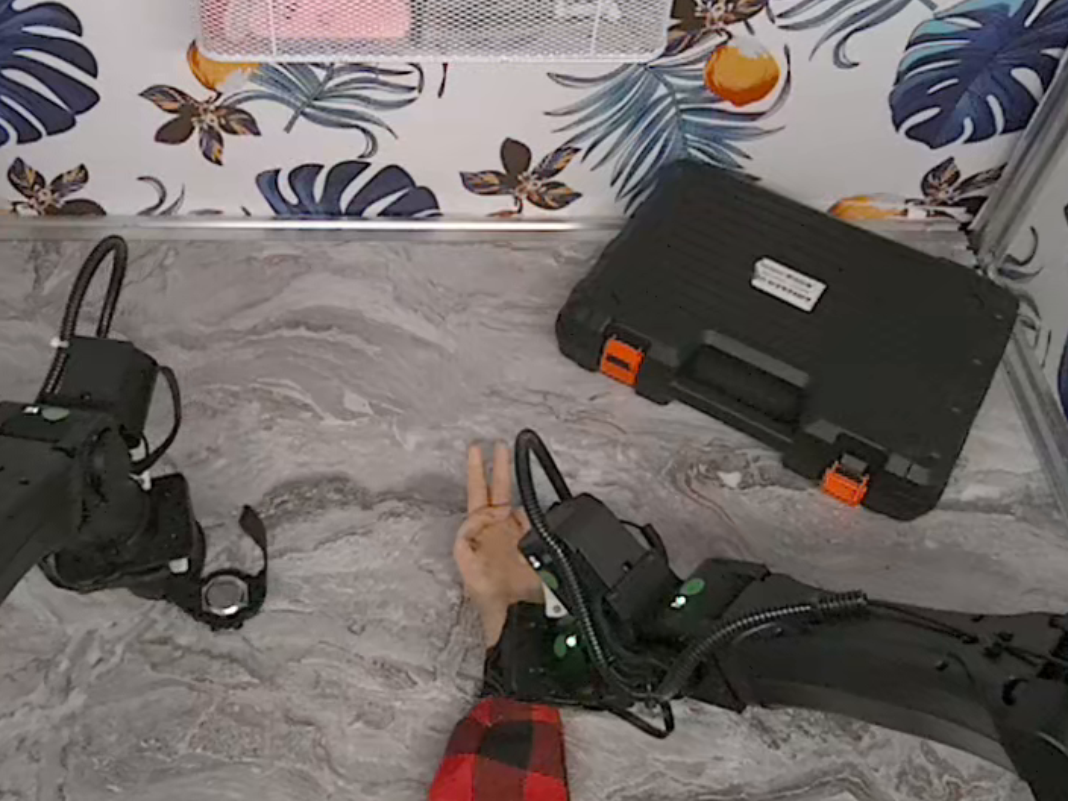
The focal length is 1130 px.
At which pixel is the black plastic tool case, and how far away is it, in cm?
(845, 343), 108.8 cm
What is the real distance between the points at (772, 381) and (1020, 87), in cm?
42.9
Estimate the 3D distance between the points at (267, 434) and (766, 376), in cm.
46.7
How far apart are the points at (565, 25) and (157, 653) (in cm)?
61.4
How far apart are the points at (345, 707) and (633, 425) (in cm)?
38.5
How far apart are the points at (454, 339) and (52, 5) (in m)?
0.50
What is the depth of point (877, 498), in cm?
99.2
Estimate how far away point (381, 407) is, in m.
1.09
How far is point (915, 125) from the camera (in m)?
1.18
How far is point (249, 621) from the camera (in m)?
0.95
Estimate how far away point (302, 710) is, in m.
0.91
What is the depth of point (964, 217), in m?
1.27
